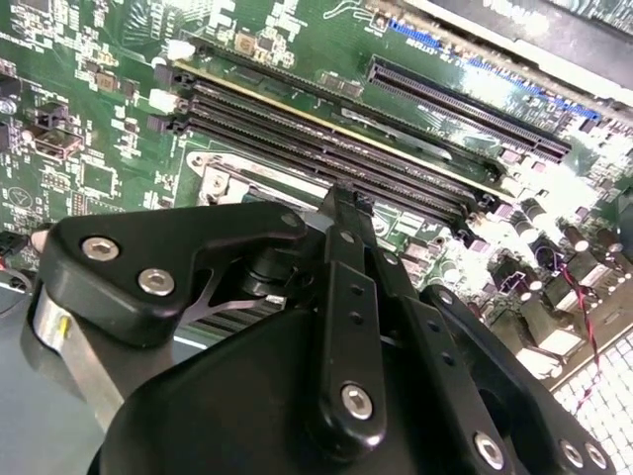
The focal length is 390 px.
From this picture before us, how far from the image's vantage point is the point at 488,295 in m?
0.218

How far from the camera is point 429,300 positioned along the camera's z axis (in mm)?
115

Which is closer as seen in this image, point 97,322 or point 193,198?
point 97,322

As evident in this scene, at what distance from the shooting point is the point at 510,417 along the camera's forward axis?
9.0cm

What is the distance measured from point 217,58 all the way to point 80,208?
0.116m

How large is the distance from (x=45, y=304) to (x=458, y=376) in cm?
8.1

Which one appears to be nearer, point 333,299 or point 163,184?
point 333,299

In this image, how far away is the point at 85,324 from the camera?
0.069 m

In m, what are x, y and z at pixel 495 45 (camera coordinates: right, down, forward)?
(0.041, -0.044, 0.089)

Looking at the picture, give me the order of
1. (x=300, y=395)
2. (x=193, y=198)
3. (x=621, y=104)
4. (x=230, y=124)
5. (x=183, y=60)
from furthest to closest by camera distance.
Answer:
(x=193, y=198), (x=230, y=124), (x=183, y=60), (x=621, y=104), (x=300, y=395)

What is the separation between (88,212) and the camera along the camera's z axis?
0.677 ft

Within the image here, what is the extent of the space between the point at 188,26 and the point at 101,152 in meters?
0.075

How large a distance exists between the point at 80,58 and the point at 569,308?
25.6 centimetres

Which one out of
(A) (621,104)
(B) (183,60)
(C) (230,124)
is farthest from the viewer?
(C) (230,124)

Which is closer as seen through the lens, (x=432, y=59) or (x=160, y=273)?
(x=160, y=273)

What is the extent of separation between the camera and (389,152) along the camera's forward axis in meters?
0.171

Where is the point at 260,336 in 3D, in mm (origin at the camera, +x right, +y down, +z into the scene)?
(-10, 19, 75)

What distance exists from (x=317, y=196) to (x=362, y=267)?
86 millimetres

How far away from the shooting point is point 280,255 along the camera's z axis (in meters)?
0.106

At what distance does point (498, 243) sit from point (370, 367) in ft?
0.507

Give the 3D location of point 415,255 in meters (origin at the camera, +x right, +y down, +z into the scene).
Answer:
(0.051, 0.010, 0.197)

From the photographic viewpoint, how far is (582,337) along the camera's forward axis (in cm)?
19.2

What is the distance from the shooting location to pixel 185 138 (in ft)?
0.587
